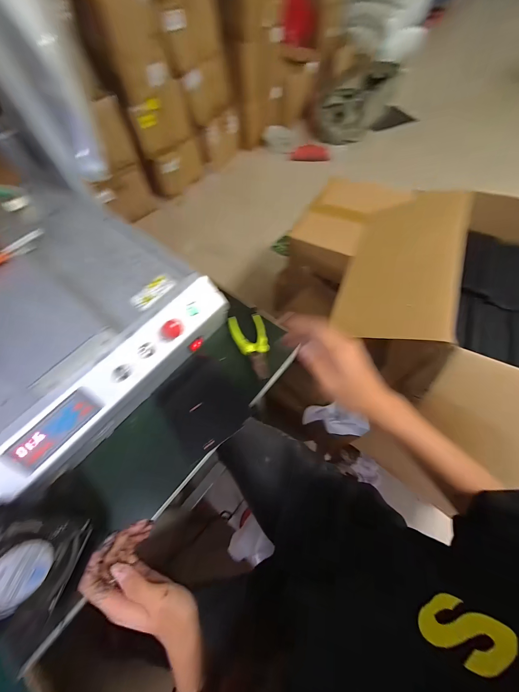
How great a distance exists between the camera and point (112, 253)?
479 mm

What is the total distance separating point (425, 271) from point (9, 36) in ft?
2.405

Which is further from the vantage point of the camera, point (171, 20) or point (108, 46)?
point (171, 20)

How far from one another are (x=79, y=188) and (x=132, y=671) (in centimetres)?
129.8

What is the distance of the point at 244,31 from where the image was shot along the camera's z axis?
1567mm

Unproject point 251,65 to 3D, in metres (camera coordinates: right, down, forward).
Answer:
(-0.052, -1.853, 1.733)

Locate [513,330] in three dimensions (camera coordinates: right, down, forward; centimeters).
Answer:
(44.3, -2.7, 45.7)

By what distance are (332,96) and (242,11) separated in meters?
0.920

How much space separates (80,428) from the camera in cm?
37.4

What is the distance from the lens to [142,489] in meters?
0.498

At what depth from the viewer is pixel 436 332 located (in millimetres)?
388

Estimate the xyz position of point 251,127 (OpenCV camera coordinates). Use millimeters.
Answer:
(-63, -1735, 2085)

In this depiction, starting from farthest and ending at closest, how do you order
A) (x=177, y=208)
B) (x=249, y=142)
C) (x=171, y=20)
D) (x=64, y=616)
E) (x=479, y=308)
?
(x=249, y=142), (x=177, y=208), (x=171, y=20), (x=479, y=308), (x=64, y=616)

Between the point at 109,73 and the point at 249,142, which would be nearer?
the point at 109,73

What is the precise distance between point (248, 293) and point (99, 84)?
1.192 metres

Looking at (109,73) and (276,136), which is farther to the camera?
(276,136)

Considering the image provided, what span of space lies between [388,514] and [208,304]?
480 millimetres

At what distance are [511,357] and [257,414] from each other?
0.636m

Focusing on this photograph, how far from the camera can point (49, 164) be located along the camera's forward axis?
56.1 cm

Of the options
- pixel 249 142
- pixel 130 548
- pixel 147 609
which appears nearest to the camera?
pixel 147 609

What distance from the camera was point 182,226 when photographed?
2018mm

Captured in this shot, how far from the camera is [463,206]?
0.484 meters

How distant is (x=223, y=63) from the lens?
64.31 inches
